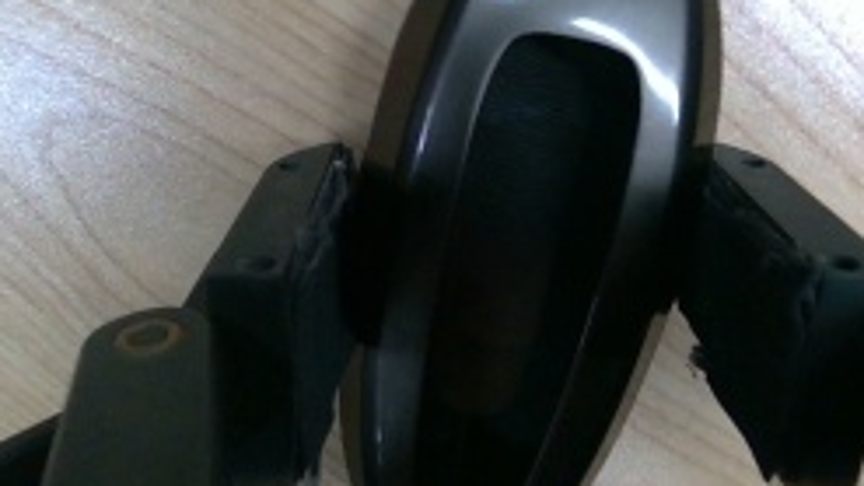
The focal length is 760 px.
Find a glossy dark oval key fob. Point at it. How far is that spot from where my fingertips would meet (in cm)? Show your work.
Where the fingertips would meet: pixel (506, 201), depth ≈ 11.2 cm
Glossy dark oval key fob: pixel (547, 96), depth ≈ 7.7 cm
Ahead = object depth - fingertip depth = 7.7 - 11.2 = -3.5 cm
Right of the fingertips ≈ 0.1 cm
Down from the fingertips ≈ -1.3 cm
Straight-line distance = √(ahead² + right² + down²) = √((-3.5)² + 0.1² + (-1.3)²) = 3.7 cm
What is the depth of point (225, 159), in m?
0.107
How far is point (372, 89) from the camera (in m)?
0.104
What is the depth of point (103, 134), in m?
0.106
